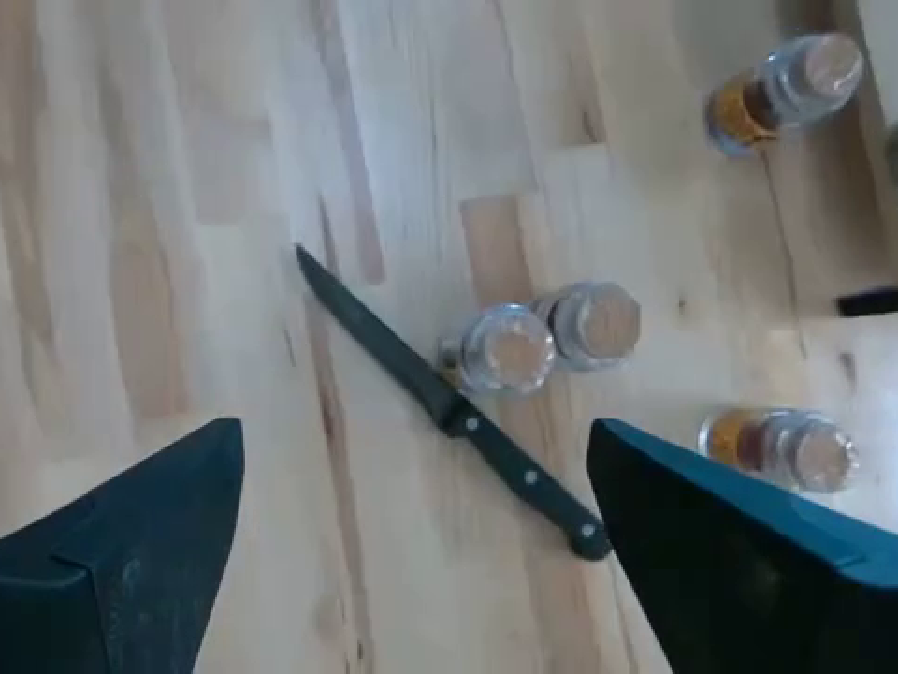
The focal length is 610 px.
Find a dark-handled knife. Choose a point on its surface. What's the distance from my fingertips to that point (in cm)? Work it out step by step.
Where the fingertips would meet: pixel (419, 442), depth ≈ 10.9 cm
Dark-handled knife: pixel (459, 420), depth ≈ 29.3 cm
Ahead = object depth - fingertip depth = 29.3 - 10.9 = 18.4 cm
Right of the fingertips ≈ 3.7 cm
Down from the fingertips ≈ 2.1 cm
Distance = √(ahead² + right² + down²) = √(18.4² + 3.7² + 2.1²) = 18.9 cm
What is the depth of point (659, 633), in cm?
8.6
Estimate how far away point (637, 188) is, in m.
0.320
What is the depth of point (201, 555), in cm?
8.5
